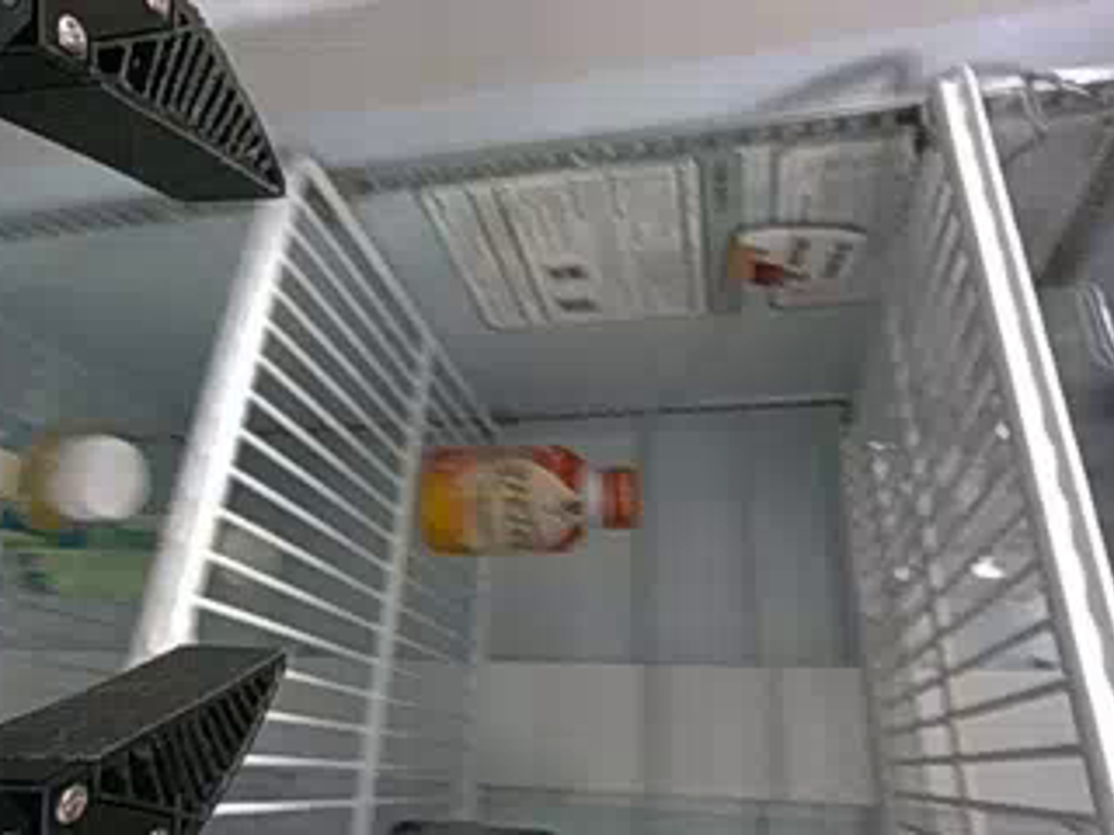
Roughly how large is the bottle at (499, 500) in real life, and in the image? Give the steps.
Actual size ≈ 12.9 cm
Edge pixels: (421, 504), (637, 495)
Size in the image = √((637 − 421)² + (504 − 495)²) = 216 px
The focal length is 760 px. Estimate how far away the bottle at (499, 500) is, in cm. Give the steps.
Distance from the camera = focal length × actual size / size in the image = 760 × 12.9 / 216 = 45.4 cm
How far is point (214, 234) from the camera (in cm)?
43.4
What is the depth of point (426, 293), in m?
0.471
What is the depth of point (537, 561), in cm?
60.4
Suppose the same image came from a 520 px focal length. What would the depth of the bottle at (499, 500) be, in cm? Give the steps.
Distance from the camera = focal length × actual size / size in the image = 520 × 12.9 / 216 = 31.1 cm
